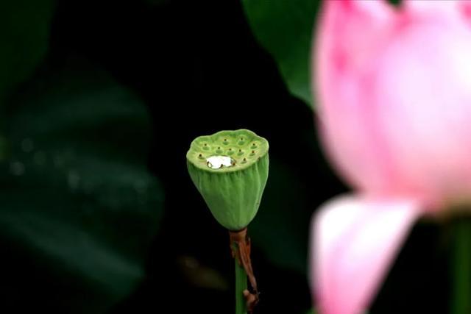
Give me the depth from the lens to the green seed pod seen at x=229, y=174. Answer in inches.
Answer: 52.7 inches
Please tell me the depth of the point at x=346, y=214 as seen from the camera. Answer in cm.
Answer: 102.1 centimeters
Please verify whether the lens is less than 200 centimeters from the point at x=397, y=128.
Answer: yes
